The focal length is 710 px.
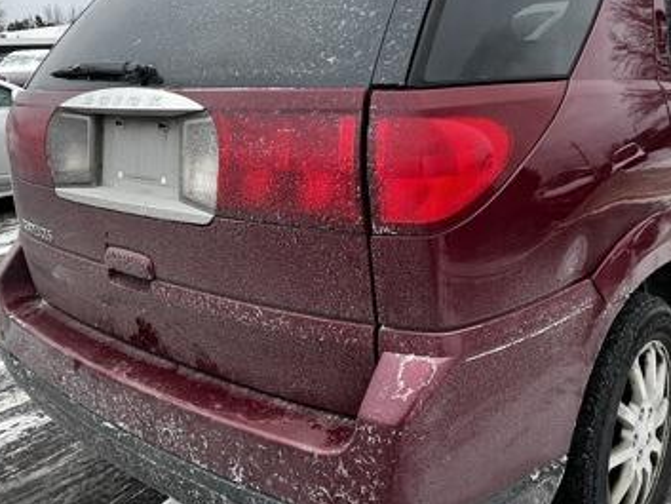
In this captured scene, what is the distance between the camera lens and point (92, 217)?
6.20 feet

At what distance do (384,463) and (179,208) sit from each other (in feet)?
2.36

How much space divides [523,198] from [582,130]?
27cm

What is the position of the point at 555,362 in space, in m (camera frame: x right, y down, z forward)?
(0.46, 0.23, 1.48)

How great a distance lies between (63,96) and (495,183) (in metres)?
1.25

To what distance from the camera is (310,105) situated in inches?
54.1

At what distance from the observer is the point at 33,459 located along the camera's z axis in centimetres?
277

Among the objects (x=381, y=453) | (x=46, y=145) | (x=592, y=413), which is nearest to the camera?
(x=381, y=453)

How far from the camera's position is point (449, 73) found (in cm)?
131

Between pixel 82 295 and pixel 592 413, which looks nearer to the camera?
pixel 592 413

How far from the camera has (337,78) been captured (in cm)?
137

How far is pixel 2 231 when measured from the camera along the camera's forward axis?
259 inches

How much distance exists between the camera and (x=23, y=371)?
7.20 ft

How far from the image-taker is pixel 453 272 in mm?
1290

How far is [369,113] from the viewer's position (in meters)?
1.30

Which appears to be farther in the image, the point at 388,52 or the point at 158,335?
the point at 158,335

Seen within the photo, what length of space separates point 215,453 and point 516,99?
97cm

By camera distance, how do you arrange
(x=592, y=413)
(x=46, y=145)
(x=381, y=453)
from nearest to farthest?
(x=381, y=453) < (x=592, y=413) < (x=46, y=145)

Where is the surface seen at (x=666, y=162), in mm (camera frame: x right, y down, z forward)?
(881, -237, 1815)

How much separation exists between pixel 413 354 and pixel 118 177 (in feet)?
3.00

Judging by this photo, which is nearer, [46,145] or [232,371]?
[232,371]

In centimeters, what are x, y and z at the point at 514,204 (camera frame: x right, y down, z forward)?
(34, -9, 134)

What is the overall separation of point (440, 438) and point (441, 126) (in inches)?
22.4
